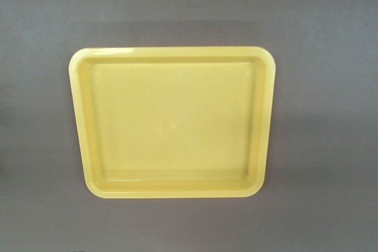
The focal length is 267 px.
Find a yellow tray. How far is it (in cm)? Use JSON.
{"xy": [172, 193], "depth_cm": 50.4}
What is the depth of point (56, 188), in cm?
53.0
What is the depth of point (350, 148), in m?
0.496
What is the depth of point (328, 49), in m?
0.437
